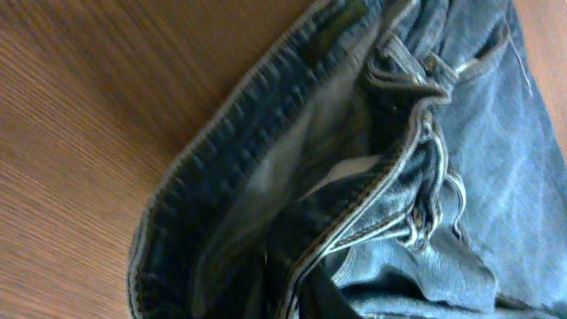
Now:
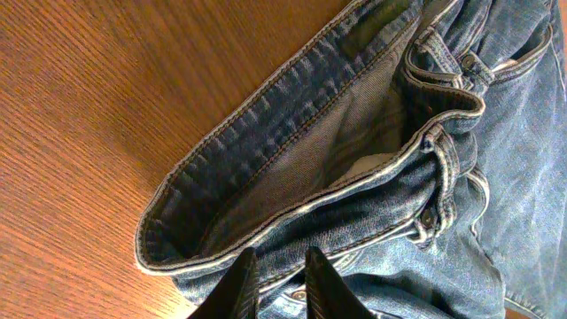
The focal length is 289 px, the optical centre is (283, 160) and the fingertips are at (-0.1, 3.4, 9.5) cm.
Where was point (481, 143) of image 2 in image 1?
[456, 141]
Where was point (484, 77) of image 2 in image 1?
[448, 77]
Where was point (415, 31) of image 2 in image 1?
[374, 36]
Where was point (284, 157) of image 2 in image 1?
[259, 170]
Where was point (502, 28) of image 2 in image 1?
[461, 30]
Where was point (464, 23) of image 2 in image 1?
[422, 26]
